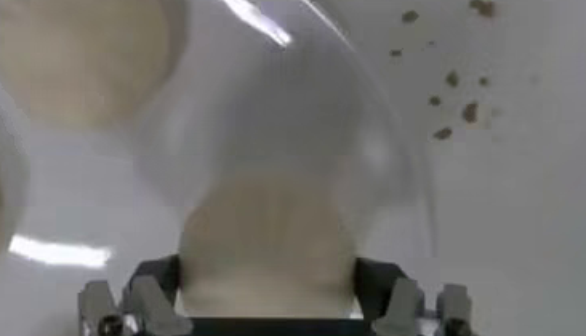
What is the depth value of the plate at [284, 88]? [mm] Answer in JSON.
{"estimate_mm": 279}
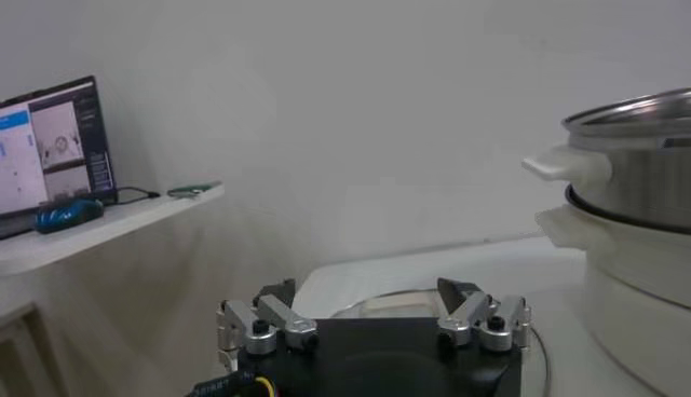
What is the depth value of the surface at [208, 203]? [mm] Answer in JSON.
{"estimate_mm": 768}
